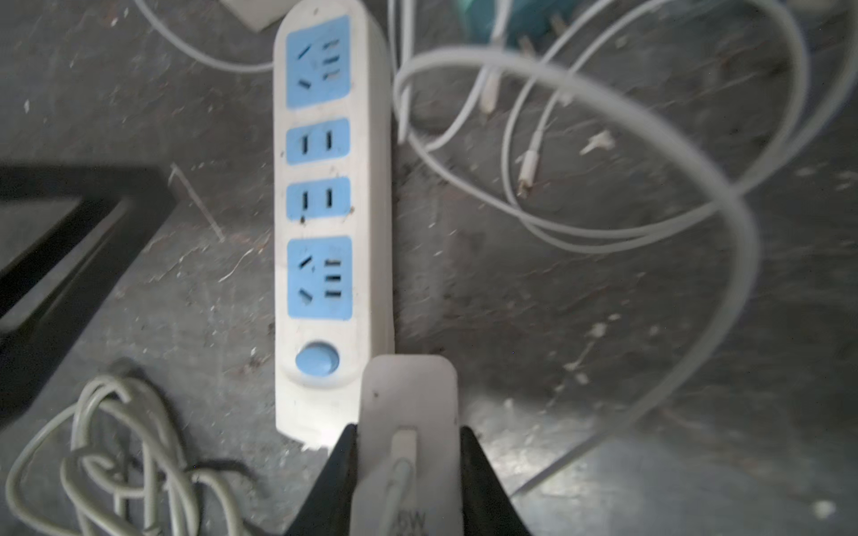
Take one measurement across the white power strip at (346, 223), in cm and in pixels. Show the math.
Physical size ≈ 5.4 cm
Edge pixels: (274, 224), (391, 223)
Size in pixels = √((391 - 274)² + (224 - 223)²) = 117 px
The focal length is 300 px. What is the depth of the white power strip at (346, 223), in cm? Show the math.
Distance from the camera = focal length · physical size / size in pixels = 300 · 5.4 / 117 = 13.8 cm
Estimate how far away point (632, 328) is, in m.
0.120
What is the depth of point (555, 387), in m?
0.129
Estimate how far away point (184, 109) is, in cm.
20.3
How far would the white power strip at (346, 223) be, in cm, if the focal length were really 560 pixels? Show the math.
Distance from the camera = focal length · physical size / size in pixels = 560 · 5.4 / 117 = 25.8 cm
